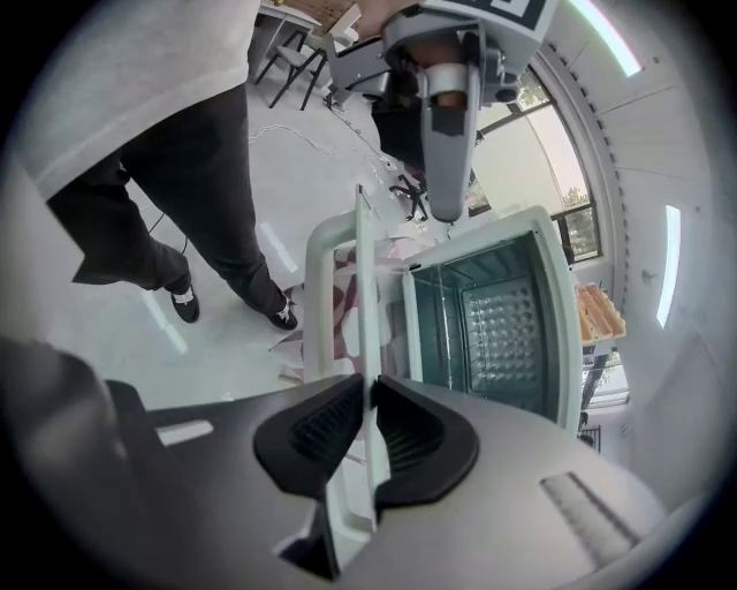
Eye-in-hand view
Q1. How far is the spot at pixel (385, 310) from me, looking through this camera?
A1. 30.4 cm.

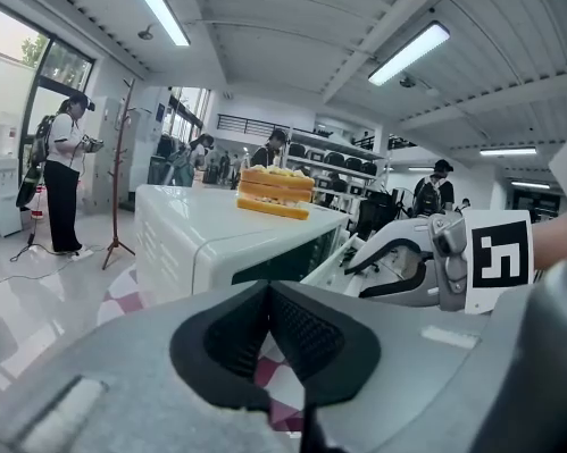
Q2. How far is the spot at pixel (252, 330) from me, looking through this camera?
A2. 9.1 cm.

